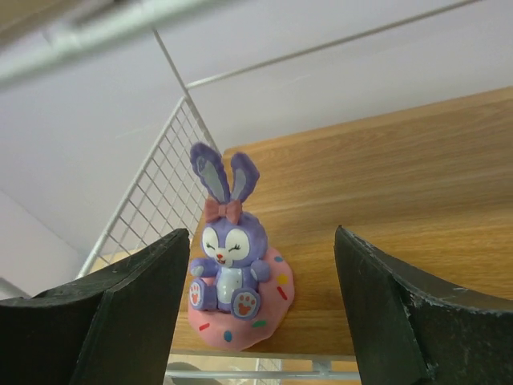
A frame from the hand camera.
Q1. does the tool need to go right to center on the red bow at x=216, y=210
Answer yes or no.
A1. no

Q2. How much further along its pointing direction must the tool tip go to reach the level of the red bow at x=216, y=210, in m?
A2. around 0.017 meters

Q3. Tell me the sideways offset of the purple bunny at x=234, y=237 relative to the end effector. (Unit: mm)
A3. 13 millimeters to the left

